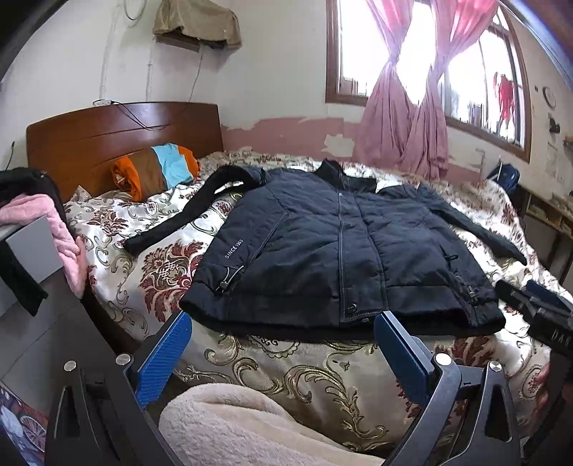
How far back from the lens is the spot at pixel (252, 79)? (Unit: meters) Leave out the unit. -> 1.346
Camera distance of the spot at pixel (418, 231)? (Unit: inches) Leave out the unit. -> 14.0
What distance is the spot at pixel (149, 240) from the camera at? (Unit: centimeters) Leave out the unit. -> 38.5
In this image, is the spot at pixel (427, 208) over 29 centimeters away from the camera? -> Yes.
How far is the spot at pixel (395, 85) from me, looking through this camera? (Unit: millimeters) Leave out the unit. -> 1012
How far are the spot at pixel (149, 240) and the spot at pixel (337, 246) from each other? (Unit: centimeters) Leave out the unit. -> 35.5
